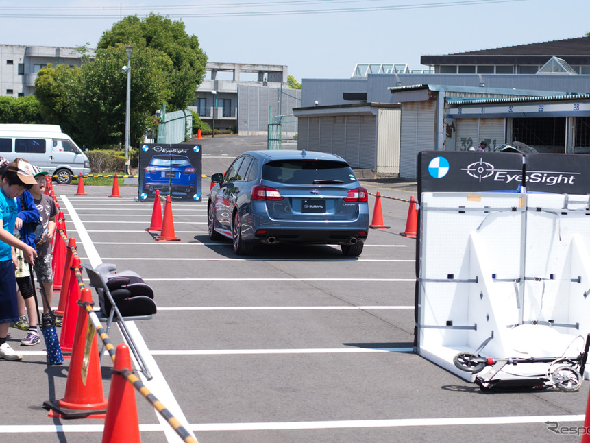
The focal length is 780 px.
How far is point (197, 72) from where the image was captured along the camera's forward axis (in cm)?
7519

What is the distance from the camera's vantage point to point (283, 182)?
12720 mm

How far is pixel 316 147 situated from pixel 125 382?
46.3 m

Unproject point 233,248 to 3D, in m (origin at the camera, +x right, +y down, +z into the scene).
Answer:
(-1.15, 0.51, 14.55)

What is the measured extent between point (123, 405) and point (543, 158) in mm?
4786

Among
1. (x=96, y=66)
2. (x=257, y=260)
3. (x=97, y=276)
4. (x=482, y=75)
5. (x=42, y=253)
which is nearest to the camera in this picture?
(x=97, y=276)

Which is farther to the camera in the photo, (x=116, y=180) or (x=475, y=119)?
(x=475, y=119)

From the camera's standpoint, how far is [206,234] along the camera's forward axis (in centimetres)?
1672

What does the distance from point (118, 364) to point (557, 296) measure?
4625 millimetres

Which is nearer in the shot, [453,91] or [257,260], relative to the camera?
[257,260]

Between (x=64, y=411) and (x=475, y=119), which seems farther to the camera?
(x=475, y=119)

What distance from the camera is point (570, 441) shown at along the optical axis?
5031mm

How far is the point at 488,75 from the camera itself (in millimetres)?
54568

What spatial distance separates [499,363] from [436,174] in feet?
6.08

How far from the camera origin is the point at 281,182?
1270cm

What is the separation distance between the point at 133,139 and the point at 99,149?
6148 mm

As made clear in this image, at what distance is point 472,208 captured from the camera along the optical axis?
712cm

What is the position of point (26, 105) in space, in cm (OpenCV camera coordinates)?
(-2641, -1135, 7661)

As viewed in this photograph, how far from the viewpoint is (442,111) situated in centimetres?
3683

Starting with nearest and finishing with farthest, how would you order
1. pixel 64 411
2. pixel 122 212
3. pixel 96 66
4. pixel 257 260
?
pixel 64 411 < pixel 257 260 < pixel 122 212 < pixel 96 66

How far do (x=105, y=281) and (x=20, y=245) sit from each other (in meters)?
0.85

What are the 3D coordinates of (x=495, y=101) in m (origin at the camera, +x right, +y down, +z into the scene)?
(8.89, -5.32, 34.35)

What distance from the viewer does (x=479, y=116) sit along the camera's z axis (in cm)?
3535
